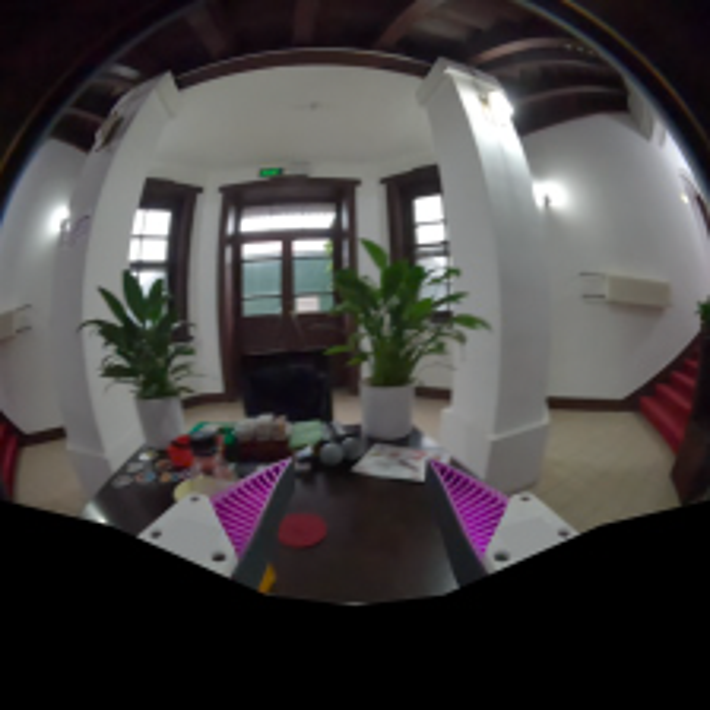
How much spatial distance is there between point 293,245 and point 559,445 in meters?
3.94

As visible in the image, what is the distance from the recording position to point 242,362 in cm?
124.1

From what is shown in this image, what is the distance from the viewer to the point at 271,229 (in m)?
3.52

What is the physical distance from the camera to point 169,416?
0.65 m

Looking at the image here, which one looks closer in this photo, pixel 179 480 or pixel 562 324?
pixel 179 480

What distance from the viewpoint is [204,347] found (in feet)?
10.63

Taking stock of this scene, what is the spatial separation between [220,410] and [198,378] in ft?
1.87

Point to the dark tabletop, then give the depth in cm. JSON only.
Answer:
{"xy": [381, 540], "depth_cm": 37.6}

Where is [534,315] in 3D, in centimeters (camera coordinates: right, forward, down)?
(94.1, 124.2, -20.2)

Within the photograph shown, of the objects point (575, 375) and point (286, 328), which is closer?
point (575, 375)

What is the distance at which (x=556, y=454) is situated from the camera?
1.63 metres

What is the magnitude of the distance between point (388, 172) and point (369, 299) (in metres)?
3.50

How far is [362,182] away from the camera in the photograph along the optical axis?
10.902 feet

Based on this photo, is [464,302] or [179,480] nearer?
[179,480]

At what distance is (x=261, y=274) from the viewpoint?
11.795ft

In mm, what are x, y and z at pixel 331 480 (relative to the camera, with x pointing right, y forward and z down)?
(-57, 574, 283)

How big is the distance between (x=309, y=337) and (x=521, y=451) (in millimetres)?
3115

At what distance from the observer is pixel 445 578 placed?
0.27 meters
